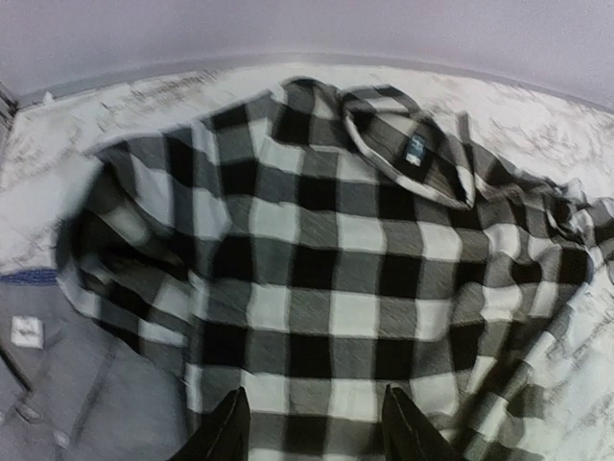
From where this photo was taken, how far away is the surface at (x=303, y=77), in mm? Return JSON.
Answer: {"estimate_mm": 343}
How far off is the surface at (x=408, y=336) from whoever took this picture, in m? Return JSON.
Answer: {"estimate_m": 0.279}
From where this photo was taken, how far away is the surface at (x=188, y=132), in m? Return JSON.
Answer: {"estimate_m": 0.244}
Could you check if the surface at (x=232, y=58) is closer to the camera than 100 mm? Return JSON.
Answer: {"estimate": false}
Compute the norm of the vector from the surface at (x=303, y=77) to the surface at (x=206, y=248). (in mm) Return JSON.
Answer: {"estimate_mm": 231}
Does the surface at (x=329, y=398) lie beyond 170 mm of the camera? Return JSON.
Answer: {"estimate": true}
